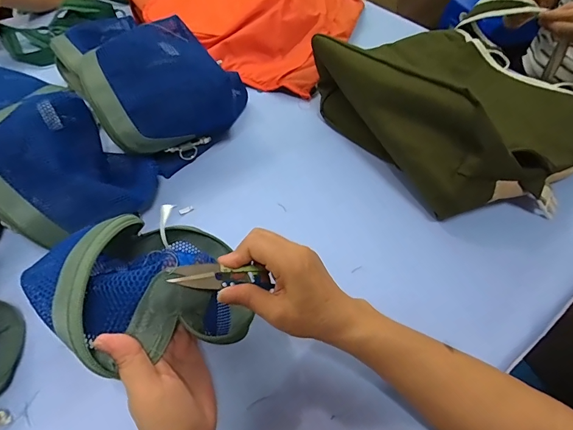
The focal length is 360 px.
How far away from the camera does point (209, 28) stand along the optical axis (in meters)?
0.72

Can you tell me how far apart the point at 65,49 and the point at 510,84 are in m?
0.78

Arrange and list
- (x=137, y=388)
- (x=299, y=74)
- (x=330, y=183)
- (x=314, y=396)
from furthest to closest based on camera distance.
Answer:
1. (x=299, y=74)
2. (x=330, y=183)
3. (x=314, y=396)
4. (x=137, y=388)

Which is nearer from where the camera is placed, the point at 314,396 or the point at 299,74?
the point at 314,396

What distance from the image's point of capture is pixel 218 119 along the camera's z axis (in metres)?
0.55

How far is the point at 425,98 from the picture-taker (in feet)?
1.37

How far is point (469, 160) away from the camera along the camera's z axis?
15.57 inches

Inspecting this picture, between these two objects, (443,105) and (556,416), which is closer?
(556,416)

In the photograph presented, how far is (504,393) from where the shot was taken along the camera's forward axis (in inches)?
10.95

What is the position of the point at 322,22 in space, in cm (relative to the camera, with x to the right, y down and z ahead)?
(7.7, -40.1, 73.4)

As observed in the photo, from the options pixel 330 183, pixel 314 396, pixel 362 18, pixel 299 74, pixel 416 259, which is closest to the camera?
pixel 314 396

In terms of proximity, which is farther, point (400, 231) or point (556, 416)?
point (400, 231)

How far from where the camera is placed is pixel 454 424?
283 mm

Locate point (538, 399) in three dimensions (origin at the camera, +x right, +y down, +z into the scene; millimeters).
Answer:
(215, 157, 283)

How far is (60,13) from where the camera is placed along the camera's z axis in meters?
0.90

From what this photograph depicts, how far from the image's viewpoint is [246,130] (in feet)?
2.00

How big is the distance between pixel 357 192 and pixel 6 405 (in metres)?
0.45

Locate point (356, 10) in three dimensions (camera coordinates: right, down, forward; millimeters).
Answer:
(168, -484, 829)

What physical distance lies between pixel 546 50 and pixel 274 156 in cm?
74.8

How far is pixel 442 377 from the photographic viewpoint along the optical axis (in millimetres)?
285

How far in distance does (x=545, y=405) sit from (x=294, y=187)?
0.37 meters

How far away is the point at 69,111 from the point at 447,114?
0.47m

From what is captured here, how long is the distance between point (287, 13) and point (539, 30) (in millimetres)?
652
